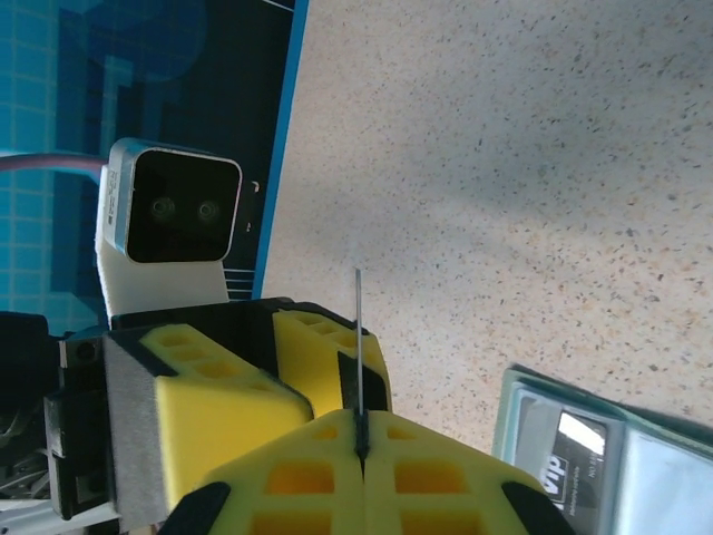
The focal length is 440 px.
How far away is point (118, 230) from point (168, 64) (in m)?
0.575

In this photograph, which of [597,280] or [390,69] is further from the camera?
[390,69]

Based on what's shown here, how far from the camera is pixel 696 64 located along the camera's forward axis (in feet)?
0.723

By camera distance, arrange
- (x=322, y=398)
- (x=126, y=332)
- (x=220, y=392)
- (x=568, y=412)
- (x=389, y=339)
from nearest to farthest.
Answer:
(x=220, y=392) < (x=126, y=332) < (x=322, y=398) < (x=568, y=412) < (x=389, y=339)

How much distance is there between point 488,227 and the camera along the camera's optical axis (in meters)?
0.328

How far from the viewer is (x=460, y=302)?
1.144 ft

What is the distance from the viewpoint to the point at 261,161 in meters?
0.734

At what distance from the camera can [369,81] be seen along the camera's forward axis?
0.476 metres

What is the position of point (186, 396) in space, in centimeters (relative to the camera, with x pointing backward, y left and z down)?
(-10.6, 4.2, 3.0)

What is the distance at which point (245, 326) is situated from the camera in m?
0.186

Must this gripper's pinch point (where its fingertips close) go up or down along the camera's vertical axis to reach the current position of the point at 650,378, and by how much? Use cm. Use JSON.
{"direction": "down", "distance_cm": 2.2}

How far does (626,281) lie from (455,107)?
199mm

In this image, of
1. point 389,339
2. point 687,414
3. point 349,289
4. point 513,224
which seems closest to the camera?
point 687,414

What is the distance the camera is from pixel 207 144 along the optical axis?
0.683 m

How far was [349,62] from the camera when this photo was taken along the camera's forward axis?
51.3cm

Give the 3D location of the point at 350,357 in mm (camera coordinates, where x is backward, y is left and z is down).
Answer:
(-142, 3, 28)

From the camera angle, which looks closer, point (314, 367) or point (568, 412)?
point (314, 367)

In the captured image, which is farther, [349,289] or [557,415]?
[349,289]

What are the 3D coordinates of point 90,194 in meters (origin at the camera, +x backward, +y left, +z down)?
(-0.622, 0.385, -0.112)

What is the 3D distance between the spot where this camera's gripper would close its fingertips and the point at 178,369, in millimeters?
53

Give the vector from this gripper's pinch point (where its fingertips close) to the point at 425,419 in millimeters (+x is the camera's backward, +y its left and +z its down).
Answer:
(-284, -57, 93)

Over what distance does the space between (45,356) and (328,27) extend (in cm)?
52.4

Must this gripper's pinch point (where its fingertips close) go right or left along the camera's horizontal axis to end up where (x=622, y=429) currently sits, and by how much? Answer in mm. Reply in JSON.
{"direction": "right", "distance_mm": 141}

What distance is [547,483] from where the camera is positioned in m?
0.263

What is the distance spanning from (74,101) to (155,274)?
556mm

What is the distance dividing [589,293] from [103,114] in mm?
644

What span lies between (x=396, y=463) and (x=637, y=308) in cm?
22.6
